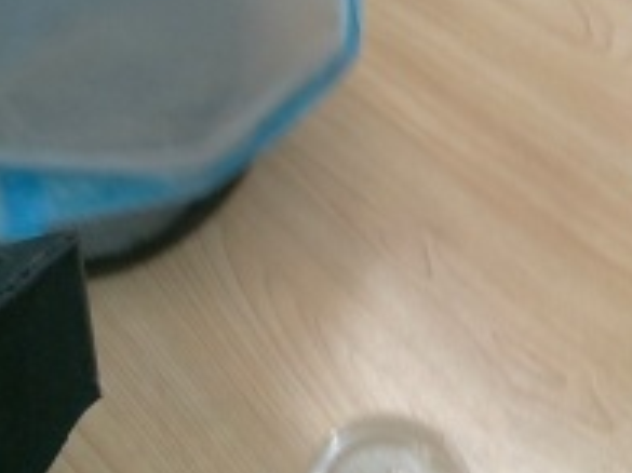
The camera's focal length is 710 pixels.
Q1. So how far away from us is the surface at (222, 241) in this picture? A rough figure will do.
A1. about 333 millimeters

Q2. Work out how far the spot at (8, 4) is from the camera's viewpoint. A rough figure will do.
A2. about 144 millimeters

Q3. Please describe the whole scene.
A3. The photo shows a light surface with a wood-grain pattern. A blurred greyish object with a blue edge occupies the upper left, above a dark curved shape, and a black angular part is visible at the lower left. A clear, rounded object is partly visible at the bottom edge.

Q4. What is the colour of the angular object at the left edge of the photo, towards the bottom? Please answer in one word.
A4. Black

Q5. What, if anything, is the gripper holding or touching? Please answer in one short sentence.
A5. It is not clear from this view whether the gripper is holding or touching anything.

Q6. The surface at (202, 409) further away than the surface at (549, 127)? Yes or no?
A6. no

